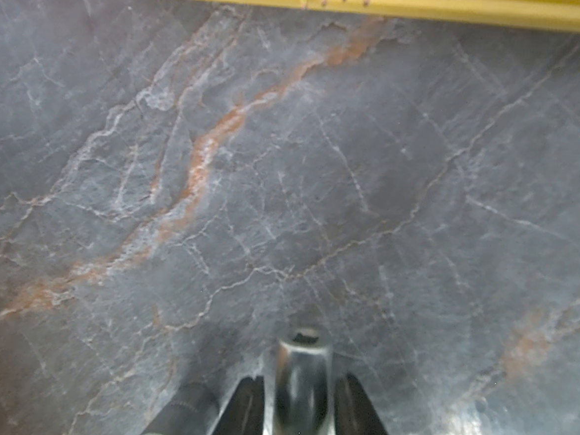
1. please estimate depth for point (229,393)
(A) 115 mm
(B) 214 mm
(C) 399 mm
A
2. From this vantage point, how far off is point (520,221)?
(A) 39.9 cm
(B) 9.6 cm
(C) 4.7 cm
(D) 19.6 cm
B
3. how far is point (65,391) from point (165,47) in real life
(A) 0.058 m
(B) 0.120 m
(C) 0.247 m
B
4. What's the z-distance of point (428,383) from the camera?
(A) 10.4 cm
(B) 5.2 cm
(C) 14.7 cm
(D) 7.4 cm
A
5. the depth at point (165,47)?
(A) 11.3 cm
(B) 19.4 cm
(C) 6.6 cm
A
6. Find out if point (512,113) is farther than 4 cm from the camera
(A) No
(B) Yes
B
